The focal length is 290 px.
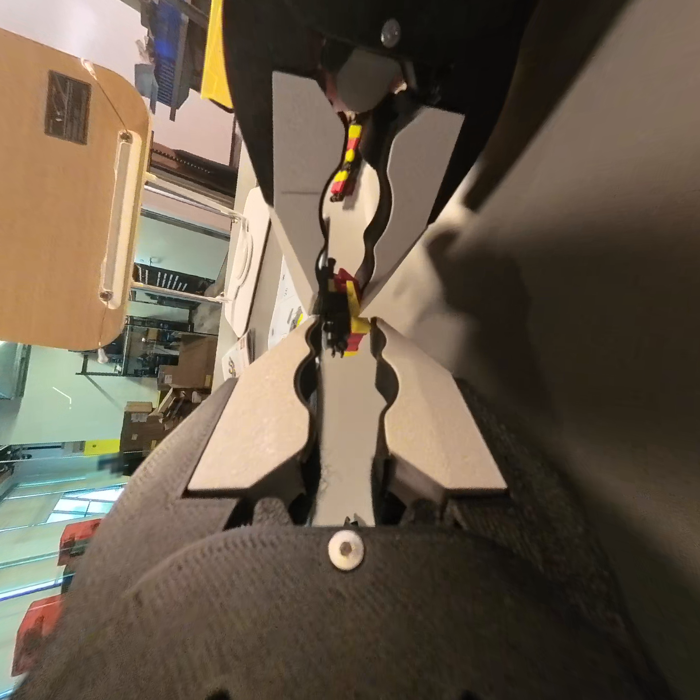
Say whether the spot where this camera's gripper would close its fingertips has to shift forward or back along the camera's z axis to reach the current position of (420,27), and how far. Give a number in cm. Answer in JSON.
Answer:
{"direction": "back", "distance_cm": 6.6}

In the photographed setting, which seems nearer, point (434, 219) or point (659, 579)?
point (659, 579)

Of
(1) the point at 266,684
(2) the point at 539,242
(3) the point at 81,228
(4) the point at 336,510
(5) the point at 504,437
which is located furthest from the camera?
(3) the point at 81,228

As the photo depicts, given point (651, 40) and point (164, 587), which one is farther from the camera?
point (651, 40)

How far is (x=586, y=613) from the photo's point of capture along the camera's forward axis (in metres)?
0.046

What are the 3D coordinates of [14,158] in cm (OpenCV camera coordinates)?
(-38.5, -21.9, 33.6)

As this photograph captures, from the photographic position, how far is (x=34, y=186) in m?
0.344

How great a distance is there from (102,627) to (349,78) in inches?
6.39

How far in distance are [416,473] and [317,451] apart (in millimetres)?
174

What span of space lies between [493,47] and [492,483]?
5.15 inches

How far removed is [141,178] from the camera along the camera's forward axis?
1.218 feet

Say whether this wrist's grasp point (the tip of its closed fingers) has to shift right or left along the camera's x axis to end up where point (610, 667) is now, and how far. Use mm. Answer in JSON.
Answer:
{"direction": "right", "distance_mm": 34}

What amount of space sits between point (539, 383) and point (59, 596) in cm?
457.0

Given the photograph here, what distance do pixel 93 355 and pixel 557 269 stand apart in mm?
6503

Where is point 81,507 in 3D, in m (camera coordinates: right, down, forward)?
(-4.120, 2.411, 4.501)

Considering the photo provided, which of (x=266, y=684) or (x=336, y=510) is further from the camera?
(x=336, y=510)

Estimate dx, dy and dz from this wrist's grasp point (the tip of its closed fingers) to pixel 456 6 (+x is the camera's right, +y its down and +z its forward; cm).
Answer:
(3.0, -8.4, -6.8)

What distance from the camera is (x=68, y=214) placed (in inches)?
14.01

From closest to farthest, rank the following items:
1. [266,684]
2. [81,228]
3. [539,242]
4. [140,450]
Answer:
1. [266,684]
2. [539,242]
3. [81,228]
4. [140,450]

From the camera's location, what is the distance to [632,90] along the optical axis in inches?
3.85

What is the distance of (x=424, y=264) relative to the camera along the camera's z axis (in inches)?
6.49

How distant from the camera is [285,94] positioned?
94 millimetres

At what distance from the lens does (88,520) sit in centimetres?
401.7

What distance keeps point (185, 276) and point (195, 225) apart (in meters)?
1.058

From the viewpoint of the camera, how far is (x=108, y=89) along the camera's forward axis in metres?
0.351

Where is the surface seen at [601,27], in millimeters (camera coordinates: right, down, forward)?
(92, -118, 107)

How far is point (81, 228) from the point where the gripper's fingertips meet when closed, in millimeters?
413
